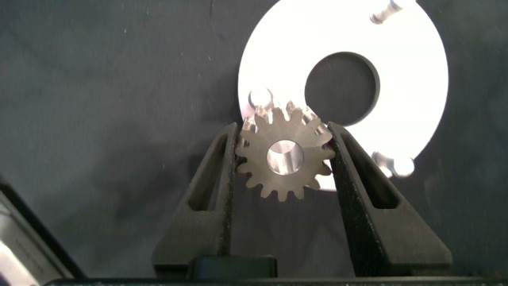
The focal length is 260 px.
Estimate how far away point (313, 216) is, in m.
0.19
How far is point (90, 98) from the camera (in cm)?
18.1
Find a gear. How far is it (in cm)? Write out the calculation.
Position in the image: (272, 156)
Endpoints: (276, 191), (295, 106)
Size in the image = sqrt((295 - 276)^2 + (191 - 106)^2) = 87 px
Physical size ≈ 3.7 cm
Depth = focal length * physical size / size in the image = 260 * 3.7 / 87 = 11.1 cm
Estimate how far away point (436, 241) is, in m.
0.07
